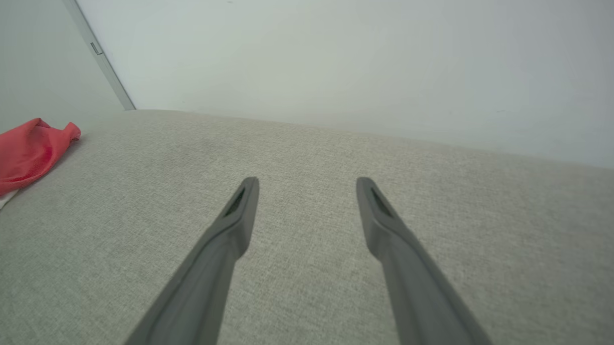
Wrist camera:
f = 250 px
Can you tell me which is farther away, the spot at pixel (320,147) or the pale wall near (334,58)? Reply in plain English.
The pale wall near (334,58) is deeper.

The spot at pixel (495,236) is less than 9.2 inches from camera, true? Answer yes or no.
Yes

At what distance from the camera does the spot at pixel (289,10) appear? Roughly is fine. Reply in plain English.
Close to 16 inches.

Between the spot at pixel (97,339) and the spot at pixel (213,128), how much farther out is the latter? Roughly is fine. Reply in plain English.
Around 9 inches deeper.

depth of the spot at pixel (125,142)
Roughly is fine. Reply in plain English.
The depth is 14 inches.

From this vantage point, how far off is the spot at pixel (286,101)? Roughly is fine. Reply in plain English.
Around 21 inches.

